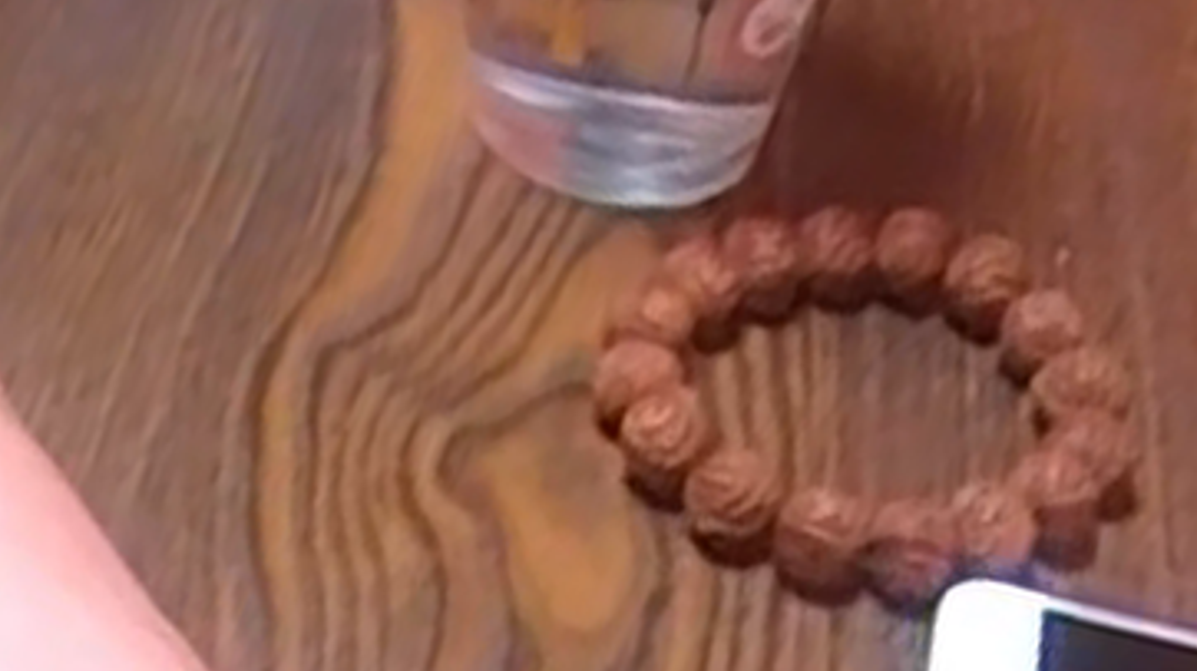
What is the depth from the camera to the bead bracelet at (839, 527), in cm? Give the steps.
Edges: (589, 399), (1134, 402)
Actual size across the view ≈ 9.1 cm
Size in the image = √((1134 − 589)² + (402 − 399)²) = 545 px
Focal length ≈ 2550 px
Depth = focal length × actual size / size in the image = 2550 × 9.1 / 545 = 42.6 cm
